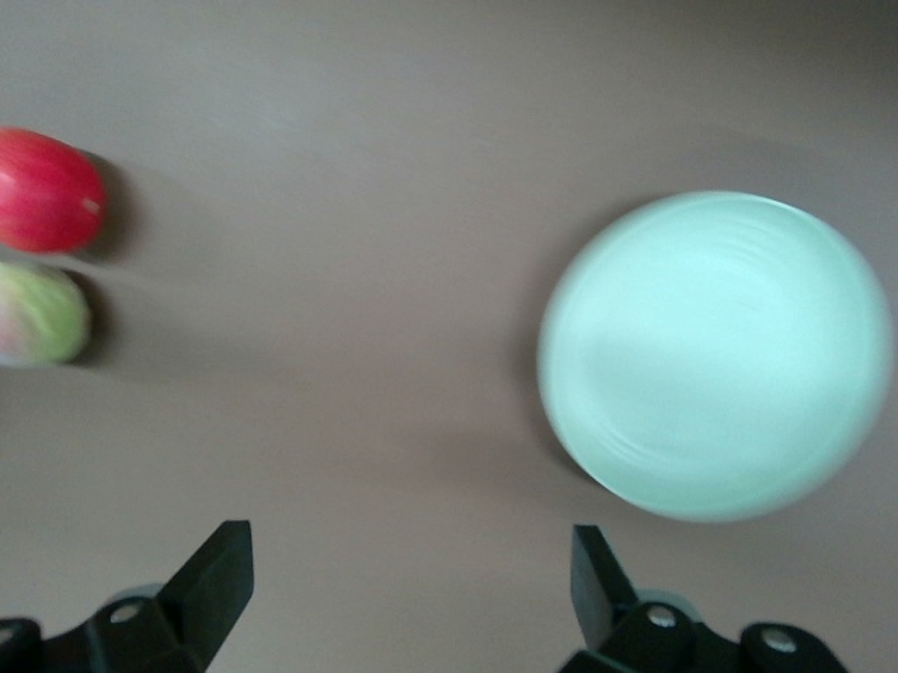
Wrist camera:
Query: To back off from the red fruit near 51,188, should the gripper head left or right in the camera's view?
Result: right
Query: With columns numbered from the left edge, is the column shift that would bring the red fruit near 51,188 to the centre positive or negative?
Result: positive
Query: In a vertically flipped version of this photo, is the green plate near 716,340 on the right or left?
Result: right
